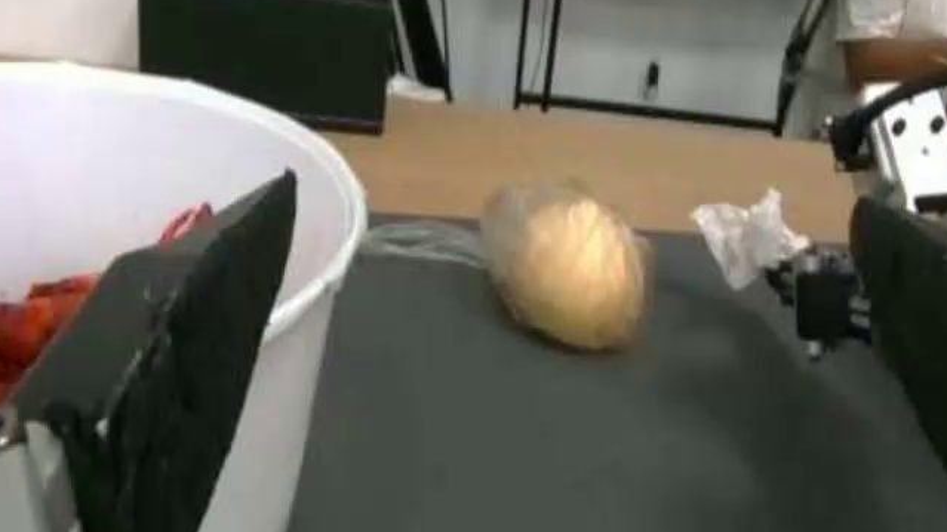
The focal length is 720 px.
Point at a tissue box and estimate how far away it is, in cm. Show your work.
Position in the image: (295, 43)
Endpoints: (140, 13), (390, 62)
Size in the image = √((390 - 140)² + (62 - 13)²) = 255 px
Actual size ≈ 20.1 cm
Depth = focal length × actual size / size in the image = 720 × 20.1 / 255 = 56.8 cm
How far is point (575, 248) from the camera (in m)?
0.394
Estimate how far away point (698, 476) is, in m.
0.345
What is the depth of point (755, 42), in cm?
334.2
